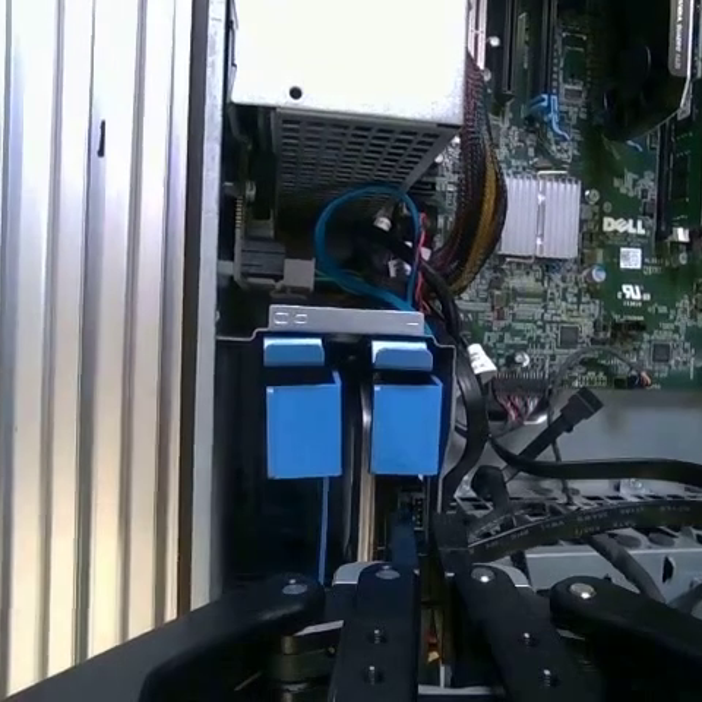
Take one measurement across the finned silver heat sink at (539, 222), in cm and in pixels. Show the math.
Actual size ≈ 4.2 cm
Edges: (537, 258), (542, 178)
Size in the image = sqrt((542 - 537)^2 + (258 - 178)^2) = 80 px
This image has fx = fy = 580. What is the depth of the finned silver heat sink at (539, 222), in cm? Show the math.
Depth = focal length * actual size / size in the image = 580 * 4.2 / 80 = 30.4 cm
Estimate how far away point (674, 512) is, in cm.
17.8
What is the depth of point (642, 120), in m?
0.265
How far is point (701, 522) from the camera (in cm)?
17.6
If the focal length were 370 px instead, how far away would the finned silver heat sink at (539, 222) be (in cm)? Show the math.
Depth = focal length * actual size / size in the image = 370 * 4.2 / 80 = 19.4 cm
